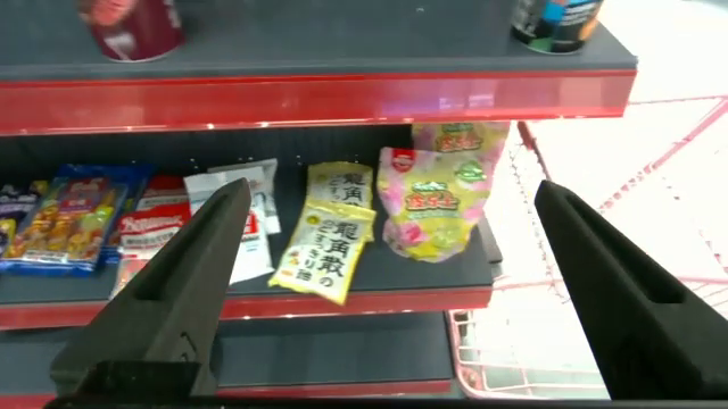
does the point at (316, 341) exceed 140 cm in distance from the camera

no

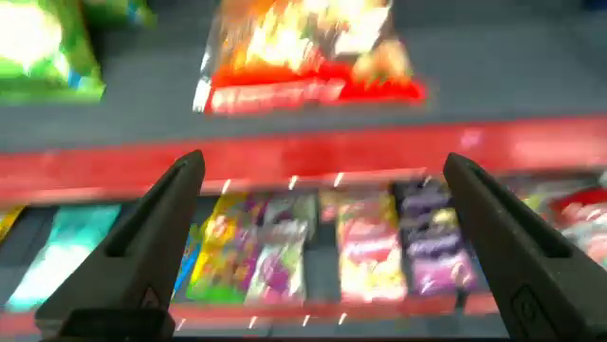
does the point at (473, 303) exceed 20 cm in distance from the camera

yes

